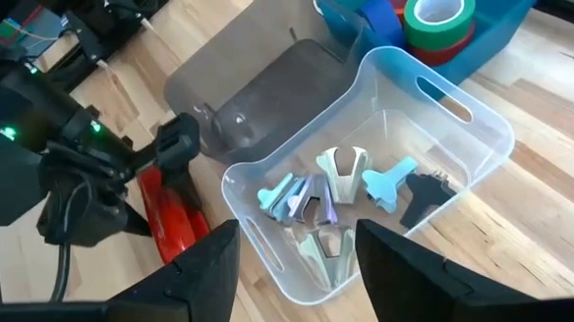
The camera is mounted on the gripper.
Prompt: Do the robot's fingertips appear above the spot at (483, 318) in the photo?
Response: yes

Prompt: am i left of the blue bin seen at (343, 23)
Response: yes

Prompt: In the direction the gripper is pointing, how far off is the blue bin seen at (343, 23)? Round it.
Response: approx. 27 cm

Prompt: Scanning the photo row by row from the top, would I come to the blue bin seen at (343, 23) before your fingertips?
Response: yes

